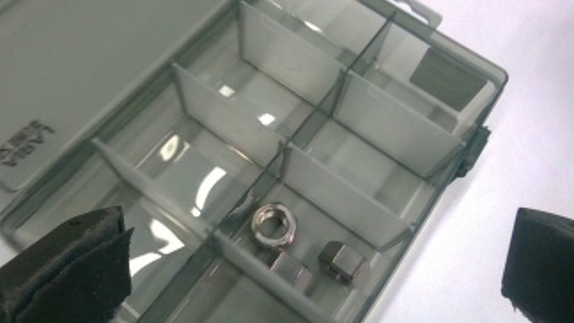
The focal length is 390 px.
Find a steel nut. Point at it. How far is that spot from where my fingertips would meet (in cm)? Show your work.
Where the fingertips would meet: at (314, 221), depth ≈ 11.4 cm
Steel nut: at (342, 261), depth ≈ 18.0 cm
Forward = object depth - fingertip depth = 18.0 - 11.4 = 6.6 cm
Right of the fingertips ≈ 1.9 cm
Down from the fingertips ≈ 2.3 cm
Straight-line distance = sqrt(forward^2 + right^2 + down^2) = sqrt(6.6^2 + 1.9^2 + 2.3^2) = 7.2 cm
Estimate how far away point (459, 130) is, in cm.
22.1
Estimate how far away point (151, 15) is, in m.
0.227
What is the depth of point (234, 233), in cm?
18.6
